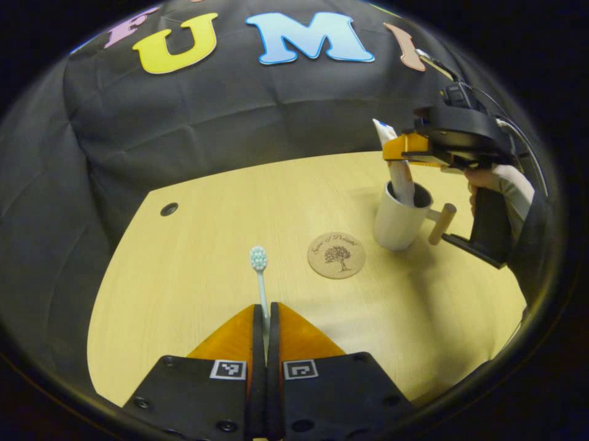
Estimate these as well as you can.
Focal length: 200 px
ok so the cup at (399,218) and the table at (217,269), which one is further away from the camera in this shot The table
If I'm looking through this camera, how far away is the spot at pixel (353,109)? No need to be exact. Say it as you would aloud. Twenty-three inches
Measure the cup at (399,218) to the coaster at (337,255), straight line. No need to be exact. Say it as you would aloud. Five inches
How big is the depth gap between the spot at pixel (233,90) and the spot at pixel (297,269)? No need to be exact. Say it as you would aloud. Seven inches
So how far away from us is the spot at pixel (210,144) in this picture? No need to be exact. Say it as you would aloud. Twenty-four inches
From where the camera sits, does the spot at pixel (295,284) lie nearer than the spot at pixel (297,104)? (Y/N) Y
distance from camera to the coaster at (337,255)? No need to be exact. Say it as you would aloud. Thirteen inches
